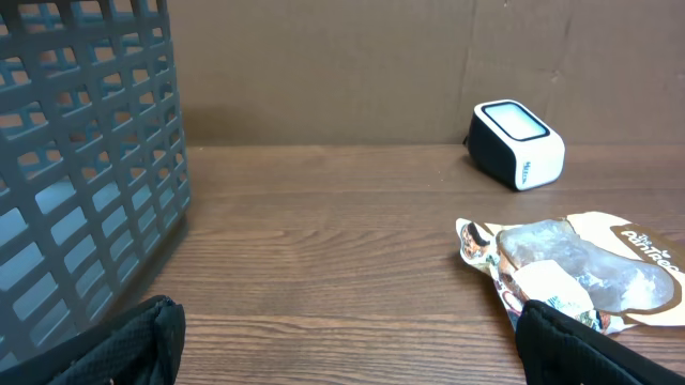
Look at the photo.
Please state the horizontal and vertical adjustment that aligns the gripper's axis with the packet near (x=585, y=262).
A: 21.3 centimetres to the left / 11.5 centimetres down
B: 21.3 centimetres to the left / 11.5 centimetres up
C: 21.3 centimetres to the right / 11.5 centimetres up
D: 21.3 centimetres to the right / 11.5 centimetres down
D
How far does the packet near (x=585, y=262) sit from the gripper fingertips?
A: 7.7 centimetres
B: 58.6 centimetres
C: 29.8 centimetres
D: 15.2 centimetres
C
